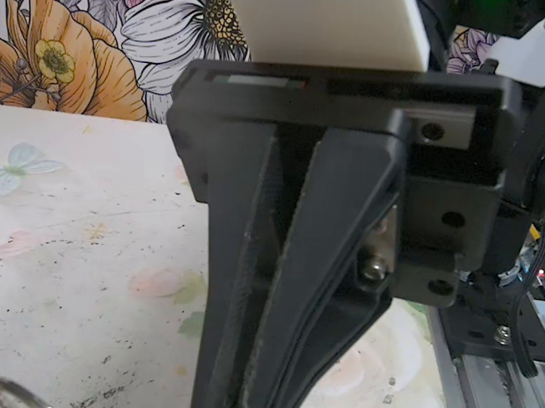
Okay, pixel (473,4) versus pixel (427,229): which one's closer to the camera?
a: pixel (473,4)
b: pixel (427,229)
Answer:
b
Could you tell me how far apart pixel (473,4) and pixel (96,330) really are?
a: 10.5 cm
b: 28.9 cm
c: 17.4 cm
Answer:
b
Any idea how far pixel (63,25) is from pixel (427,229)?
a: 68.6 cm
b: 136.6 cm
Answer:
a
